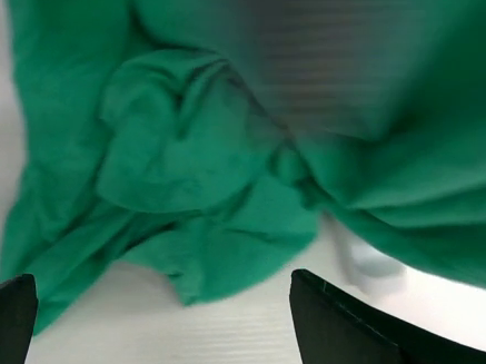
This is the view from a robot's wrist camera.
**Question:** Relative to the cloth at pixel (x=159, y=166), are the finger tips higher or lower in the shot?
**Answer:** Lower.

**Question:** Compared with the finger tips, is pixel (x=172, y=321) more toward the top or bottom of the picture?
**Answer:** Bottom.

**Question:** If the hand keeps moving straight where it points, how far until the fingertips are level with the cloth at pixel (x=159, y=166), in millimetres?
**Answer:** 136mm.

